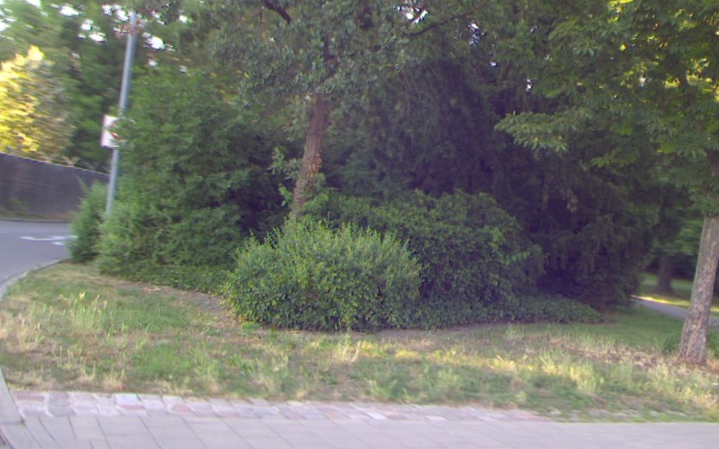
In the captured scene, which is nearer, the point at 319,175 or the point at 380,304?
the point at 380,304

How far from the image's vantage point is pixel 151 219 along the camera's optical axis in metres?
14.2

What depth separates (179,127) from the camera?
1452cm

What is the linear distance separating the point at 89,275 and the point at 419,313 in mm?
6163

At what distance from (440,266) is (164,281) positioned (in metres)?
4.54

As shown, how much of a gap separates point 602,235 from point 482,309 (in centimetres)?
450

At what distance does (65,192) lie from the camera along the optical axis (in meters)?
34.6

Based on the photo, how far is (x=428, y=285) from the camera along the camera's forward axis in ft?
42.5

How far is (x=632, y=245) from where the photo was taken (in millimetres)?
17800

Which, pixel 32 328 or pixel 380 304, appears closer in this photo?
pixel 32 328

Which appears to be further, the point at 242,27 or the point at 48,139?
the point at 48,139

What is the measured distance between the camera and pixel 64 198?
114 feet

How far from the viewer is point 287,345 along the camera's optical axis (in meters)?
9.32

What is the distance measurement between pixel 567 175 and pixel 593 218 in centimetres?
166

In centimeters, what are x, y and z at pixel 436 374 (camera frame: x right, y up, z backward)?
(84, -156, -859)

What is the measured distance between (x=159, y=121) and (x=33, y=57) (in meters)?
24.7

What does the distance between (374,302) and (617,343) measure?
4730mm

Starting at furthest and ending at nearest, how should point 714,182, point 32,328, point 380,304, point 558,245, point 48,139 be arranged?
point 48,139 → point 558,245 → point 714,182 → point 380,304 → point 32,328

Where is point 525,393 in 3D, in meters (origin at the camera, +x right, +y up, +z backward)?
(1.76, -1.72, -8.32)

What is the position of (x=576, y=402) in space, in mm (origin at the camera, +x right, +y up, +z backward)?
(2305, -1817, -8299)

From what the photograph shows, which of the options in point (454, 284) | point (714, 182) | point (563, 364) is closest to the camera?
point (563, 364)

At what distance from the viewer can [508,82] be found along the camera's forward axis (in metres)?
18.1

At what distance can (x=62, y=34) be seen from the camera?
1976 inches
